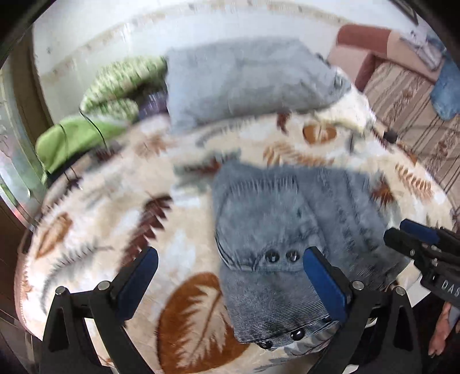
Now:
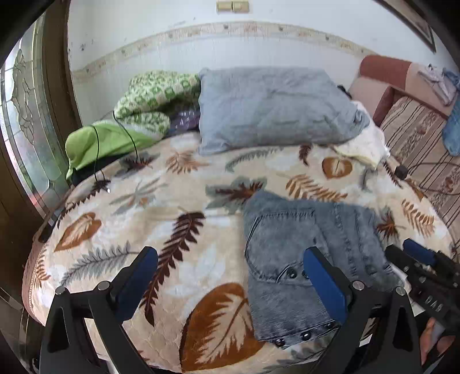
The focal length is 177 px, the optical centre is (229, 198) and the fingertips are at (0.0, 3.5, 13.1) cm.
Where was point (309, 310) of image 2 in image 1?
[298, 305]
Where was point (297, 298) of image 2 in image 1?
[281, 289]
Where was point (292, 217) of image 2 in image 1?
[268, 187]
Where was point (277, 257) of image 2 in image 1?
[252, 237]
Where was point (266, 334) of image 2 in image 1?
[246, 336]
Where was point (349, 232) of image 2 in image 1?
[341, 201]
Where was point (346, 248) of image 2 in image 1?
[339, 220]
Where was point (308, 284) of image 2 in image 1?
[294, 270]
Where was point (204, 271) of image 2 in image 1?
[172, 261]
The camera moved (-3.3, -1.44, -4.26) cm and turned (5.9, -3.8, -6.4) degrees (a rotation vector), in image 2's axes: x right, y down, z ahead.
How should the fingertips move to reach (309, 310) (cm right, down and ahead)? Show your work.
Match in image 1: (298, 305)
Lens distortion: too large to triangulate
Depth ≈ 15.3 cm
Right of the camera ≈ 9.0 cm
Down from the camera ≈ 12.6 cm
From the fingertips = (right, down, depth) − fingertips = (9.0, 12.6, 15.3) − (0.0, 3.5, 13.1) = (9.0, 9.1, 2.2) cm
Between the fingers? no
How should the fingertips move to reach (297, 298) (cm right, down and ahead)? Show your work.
Match in image 1: (281, 289)
Lens distortion: too large to triangulate
Depth ≈ 17.1 cm
Right of the camera ≈ 8.0 cm
Down from the camera ≈ 11.7 cm
From the fingertips = (right, down, depth) − fingertips = (8.0, 11.7, 17.1) − (0.0, 3.5, 13.1) = (8.0, 8.2, 4.0) cm
Between the fingers? no
